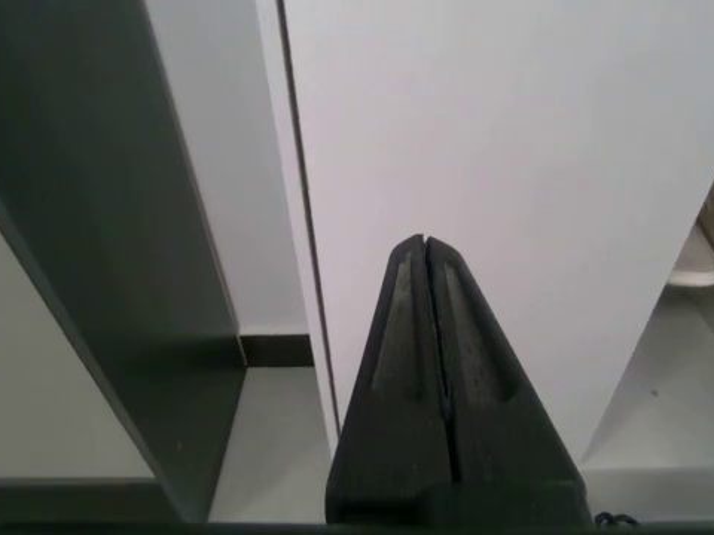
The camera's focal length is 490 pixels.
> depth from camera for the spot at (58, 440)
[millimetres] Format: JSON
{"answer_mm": 486}
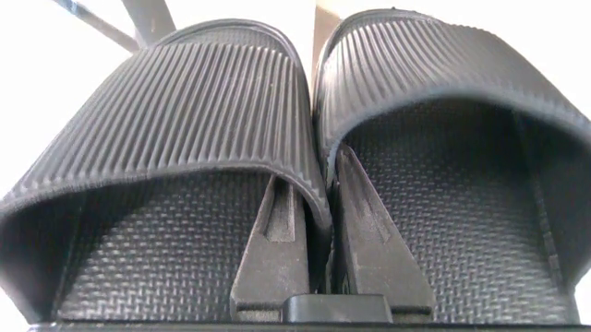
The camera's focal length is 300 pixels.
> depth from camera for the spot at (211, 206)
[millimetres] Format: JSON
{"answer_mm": 105}
